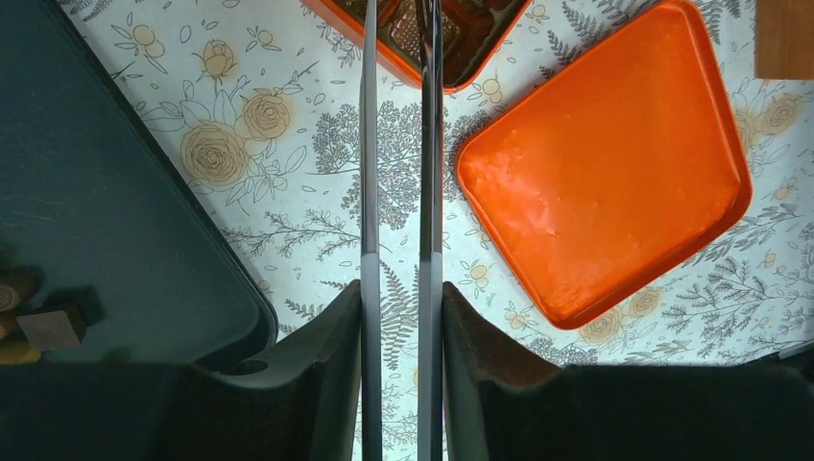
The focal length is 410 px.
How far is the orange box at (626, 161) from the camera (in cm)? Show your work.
Physical size ~ 19.0 cm
Edge pixels: (498, 247), (726, 95)
Size in pixels = sqrt((726 - 498)**2 + (247 - 95)**2) = 274 px
Distance from the camera = focal length * physical size / size in pixels = 410 * 19.0 / 274 = 28.4 cm
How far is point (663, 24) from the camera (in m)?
0.264
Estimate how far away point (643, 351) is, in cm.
37.4
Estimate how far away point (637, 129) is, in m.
0.288
